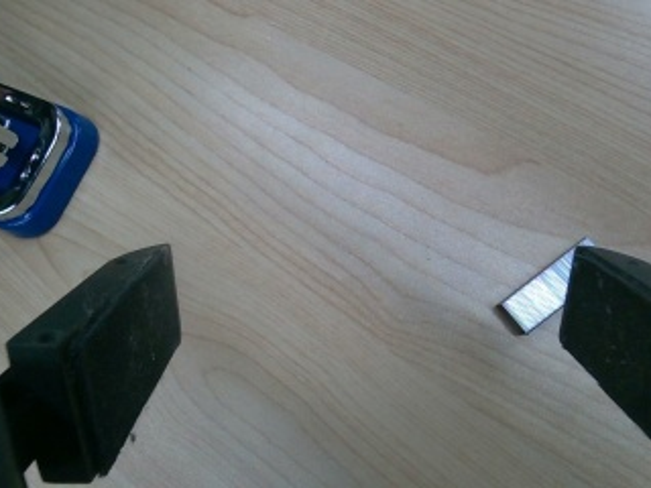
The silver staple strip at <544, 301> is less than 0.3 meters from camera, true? Yes.
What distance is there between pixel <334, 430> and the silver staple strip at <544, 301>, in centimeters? 8.0
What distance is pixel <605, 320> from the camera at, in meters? 0.080
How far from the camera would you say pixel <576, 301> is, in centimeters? 8.6
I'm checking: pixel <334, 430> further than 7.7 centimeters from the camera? Yes.
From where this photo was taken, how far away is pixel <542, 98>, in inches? 6.4
